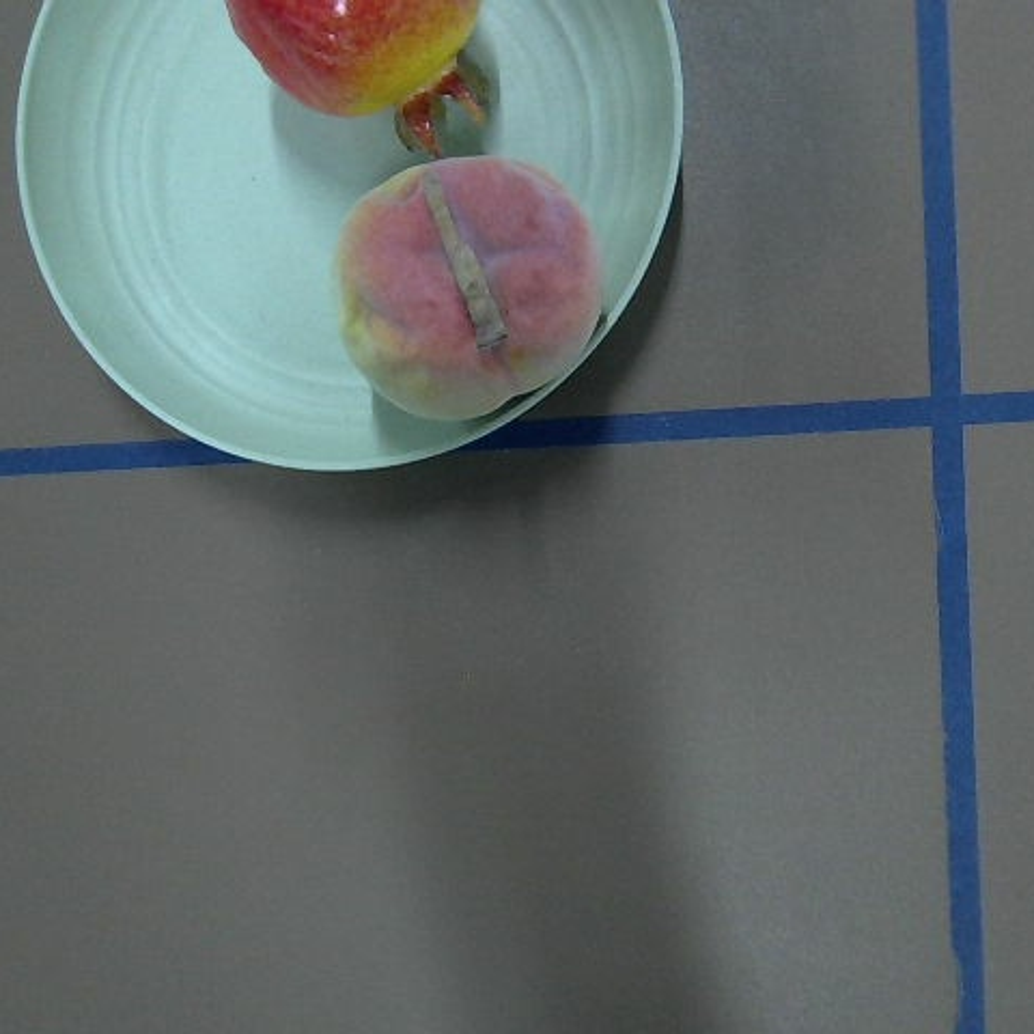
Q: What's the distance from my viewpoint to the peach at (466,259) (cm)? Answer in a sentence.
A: In this image, the depth of the peach at (466,259) is roughly 27.8 cm.
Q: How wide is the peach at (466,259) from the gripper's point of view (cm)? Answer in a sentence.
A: The real-world width of the peach at (466,259) is close to 7.4 cm.
